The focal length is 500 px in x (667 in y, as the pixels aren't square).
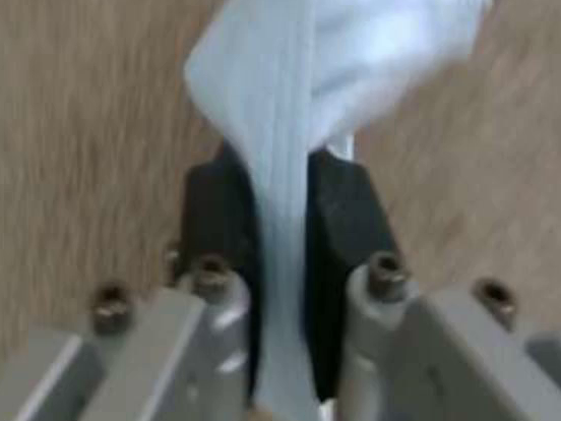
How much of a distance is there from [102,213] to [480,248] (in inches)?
5.07

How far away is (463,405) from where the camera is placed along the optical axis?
0.074 m

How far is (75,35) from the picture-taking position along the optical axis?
0.149 metres

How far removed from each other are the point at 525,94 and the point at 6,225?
0.179 meters

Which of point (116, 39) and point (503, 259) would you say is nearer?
point (116, 39)

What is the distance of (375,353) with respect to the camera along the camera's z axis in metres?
0.091

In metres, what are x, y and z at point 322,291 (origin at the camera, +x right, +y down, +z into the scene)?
(0.008, 0.012, 0.104)

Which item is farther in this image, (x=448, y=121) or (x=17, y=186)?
(x=448, y=121)

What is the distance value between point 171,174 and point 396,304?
9.0 centimetres

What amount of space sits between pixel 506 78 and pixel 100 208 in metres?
0.143

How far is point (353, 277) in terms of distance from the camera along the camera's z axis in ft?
0.310

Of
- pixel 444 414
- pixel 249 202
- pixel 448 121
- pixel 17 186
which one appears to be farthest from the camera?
pixel 448 121

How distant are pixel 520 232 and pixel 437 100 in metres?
0.046

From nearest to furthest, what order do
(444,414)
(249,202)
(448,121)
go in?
(444,414) → (249,202) → (448,121)

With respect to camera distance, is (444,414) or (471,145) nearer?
(444,414)

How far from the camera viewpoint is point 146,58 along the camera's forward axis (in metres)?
0.154

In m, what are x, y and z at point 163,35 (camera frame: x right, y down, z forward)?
(-0.038, -0.043, 0.155)

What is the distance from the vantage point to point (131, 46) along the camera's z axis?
0.153 m

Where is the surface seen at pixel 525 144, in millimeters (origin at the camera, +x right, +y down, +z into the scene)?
(85, -18, 183)

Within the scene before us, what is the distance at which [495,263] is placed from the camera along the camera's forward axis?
0.182 m

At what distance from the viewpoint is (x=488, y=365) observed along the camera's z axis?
2.80 inches

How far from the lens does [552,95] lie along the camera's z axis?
18.4 centimetres

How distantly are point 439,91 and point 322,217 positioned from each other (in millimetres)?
89
